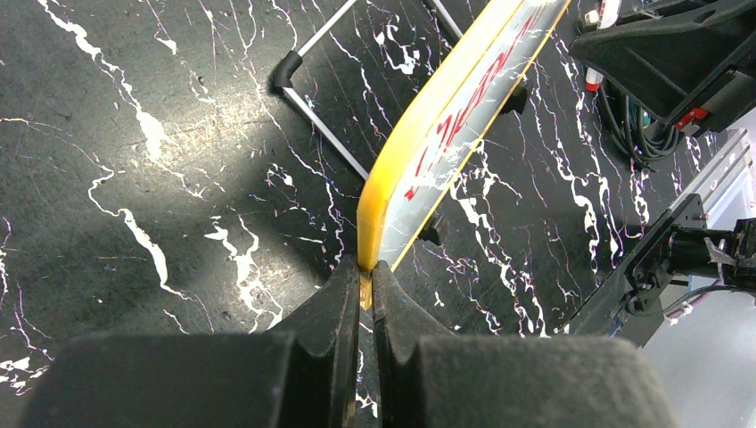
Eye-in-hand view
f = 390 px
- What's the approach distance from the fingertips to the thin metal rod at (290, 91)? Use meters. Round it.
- 0.15 meters
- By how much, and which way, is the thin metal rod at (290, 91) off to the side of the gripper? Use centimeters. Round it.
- left by 5 centimeters
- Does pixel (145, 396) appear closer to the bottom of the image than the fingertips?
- yes
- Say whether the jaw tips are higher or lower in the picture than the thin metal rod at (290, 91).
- lower
